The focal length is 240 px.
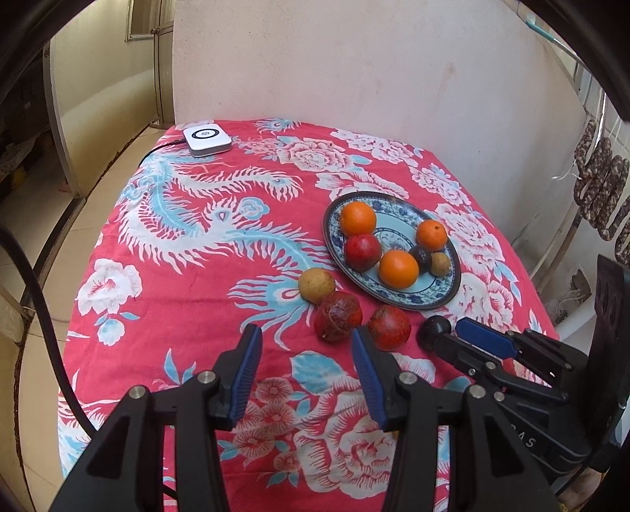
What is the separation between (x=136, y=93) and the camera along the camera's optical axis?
47.12 inches

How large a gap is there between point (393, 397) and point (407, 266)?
129mm

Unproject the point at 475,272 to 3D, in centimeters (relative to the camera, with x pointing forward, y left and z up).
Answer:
(23.4, -20.3, -0.4)

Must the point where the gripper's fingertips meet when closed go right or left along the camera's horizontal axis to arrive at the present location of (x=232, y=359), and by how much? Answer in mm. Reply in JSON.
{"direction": "left", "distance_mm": 28}

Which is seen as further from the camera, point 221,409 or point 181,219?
point 181,219

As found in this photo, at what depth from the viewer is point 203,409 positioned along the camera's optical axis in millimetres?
60

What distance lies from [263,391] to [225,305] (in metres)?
0.066

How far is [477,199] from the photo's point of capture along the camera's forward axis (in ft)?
1.973

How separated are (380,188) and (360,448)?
297 millimetres

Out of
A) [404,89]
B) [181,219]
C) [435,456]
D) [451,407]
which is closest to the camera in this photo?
[435,456]

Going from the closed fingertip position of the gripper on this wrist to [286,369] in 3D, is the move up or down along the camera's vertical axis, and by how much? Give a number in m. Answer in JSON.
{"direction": "down", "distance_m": 0.029}

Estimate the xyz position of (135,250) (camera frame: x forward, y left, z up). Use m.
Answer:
(0.176, 0.150, 0.016)

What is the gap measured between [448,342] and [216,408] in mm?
148

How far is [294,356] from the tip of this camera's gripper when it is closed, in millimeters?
31

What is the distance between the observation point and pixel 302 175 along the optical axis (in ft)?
0.928

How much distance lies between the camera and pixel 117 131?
1.165m

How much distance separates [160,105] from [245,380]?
2.299 m

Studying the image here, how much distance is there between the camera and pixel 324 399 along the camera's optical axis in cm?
13.7

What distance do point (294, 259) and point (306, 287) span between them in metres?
0.041

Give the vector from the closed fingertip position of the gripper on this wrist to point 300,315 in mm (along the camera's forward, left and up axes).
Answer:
(40, 2, 2)

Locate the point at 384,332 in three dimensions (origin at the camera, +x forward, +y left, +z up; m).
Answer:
(0.146, -0.052, -0.041)

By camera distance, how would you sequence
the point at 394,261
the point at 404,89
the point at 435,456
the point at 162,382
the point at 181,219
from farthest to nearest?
the point at 404,89, the point at 181,219, the point at 394,261, the point at 162,382, the point at 435,456

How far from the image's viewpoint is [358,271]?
19.2 centimetres

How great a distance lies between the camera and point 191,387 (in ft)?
0.226

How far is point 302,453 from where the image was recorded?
113 millimetres

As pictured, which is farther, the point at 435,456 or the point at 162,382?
the point at 162,382

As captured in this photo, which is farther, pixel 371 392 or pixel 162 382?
pixel 162 382
